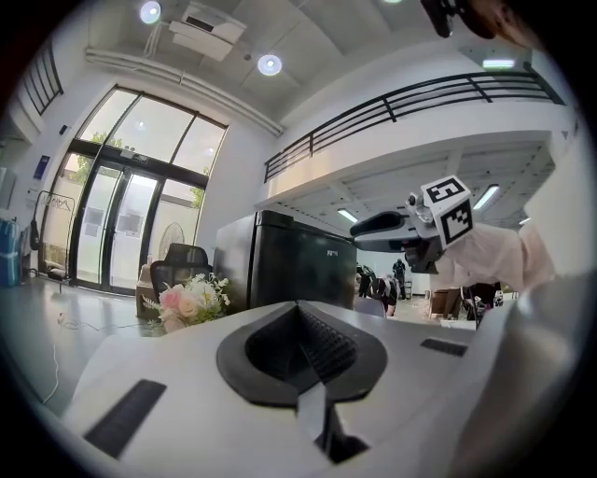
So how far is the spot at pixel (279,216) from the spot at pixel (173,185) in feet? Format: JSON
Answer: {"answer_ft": 11.4}
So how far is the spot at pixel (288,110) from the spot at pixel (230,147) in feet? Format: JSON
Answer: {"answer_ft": 6.5}
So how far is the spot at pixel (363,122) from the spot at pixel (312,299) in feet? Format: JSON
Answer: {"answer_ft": 9.0}
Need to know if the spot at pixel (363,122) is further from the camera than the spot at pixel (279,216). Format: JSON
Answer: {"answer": true}
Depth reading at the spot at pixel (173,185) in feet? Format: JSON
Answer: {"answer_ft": 7.7}
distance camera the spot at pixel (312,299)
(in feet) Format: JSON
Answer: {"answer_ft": 1.1}
